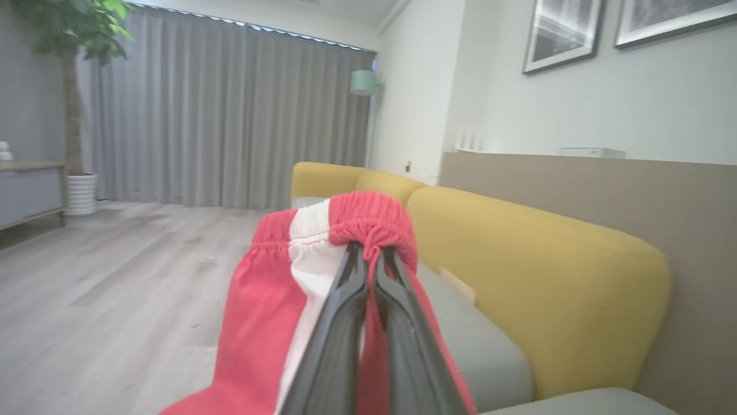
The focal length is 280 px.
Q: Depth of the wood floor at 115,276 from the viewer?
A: 152.9 cm
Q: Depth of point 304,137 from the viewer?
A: 361.5 cm
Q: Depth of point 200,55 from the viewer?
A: 311.4 cm
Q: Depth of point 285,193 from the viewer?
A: 370.3 cm
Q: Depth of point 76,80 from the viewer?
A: 233.9 cm
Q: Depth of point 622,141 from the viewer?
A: 110.7 cm
